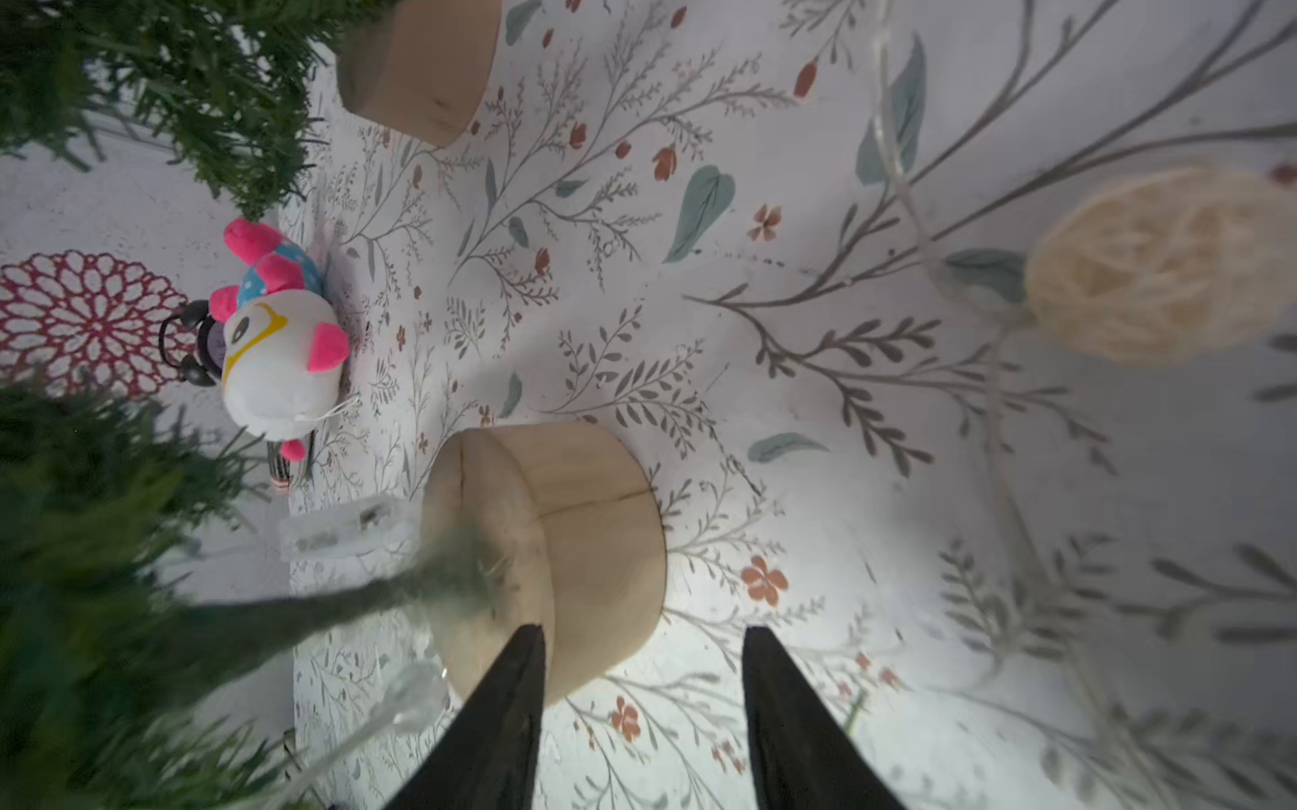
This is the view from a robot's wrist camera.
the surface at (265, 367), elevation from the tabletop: 62 millimetres.
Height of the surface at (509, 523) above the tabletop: 51 millimetres.
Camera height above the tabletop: 131 millimetres.
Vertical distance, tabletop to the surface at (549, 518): 46 millimetres.
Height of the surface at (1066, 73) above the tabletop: 0 millimetres.
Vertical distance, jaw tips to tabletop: 59 millimetres.
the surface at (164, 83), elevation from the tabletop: 121 millimetres.
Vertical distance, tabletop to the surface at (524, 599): 51 millimetres.
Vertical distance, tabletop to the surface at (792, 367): 0 millimetres.
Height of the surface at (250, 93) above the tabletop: 91 millimetres.
